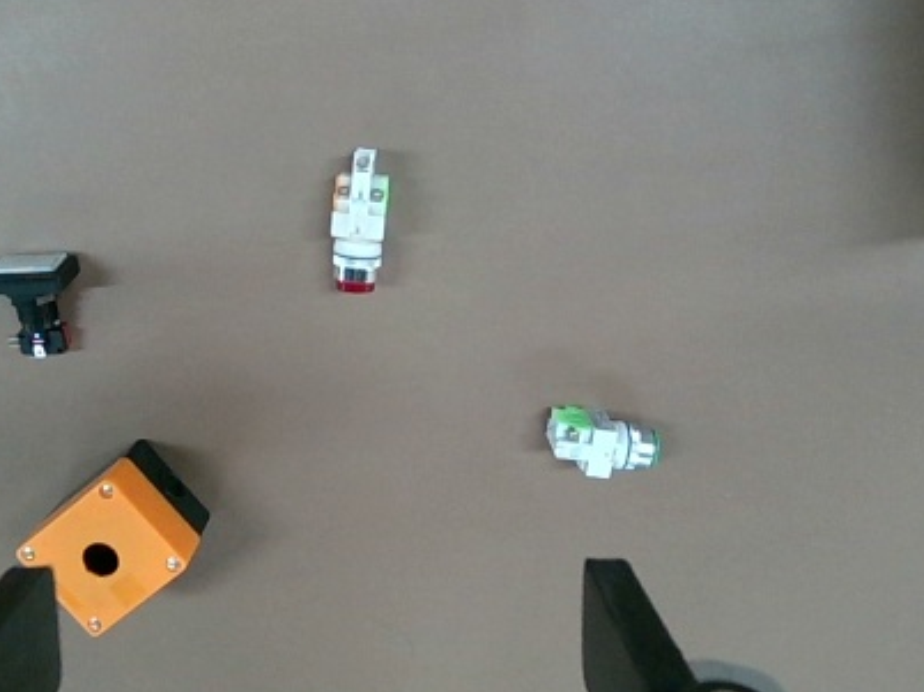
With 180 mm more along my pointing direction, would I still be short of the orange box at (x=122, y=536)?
Yep
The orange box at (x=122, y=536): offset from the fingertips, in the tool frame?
141 mm left, 137 mm down, 343 mm forward
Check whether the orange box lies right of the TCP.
Nope
